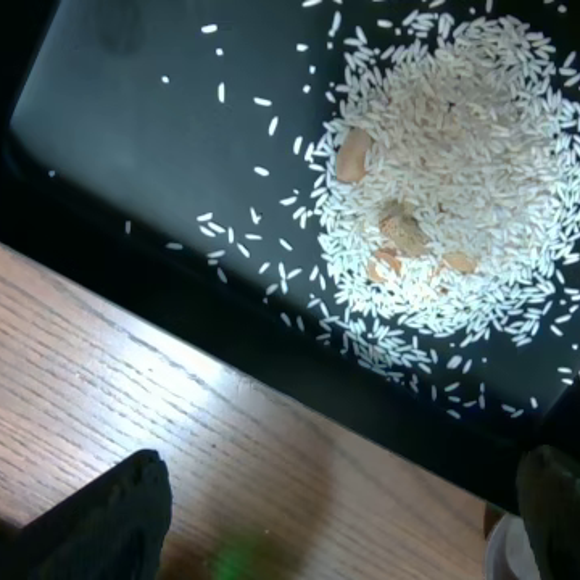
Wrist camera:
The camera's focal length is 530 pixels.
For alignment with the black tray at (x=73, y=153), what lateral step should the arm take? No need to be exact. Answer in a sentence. The left/right gap between the gripper fingers and the black tray at (x=73, y=153) measures 10 cm to the left.
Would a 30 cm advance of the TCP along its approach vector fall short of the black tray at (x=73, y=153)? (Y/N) N.
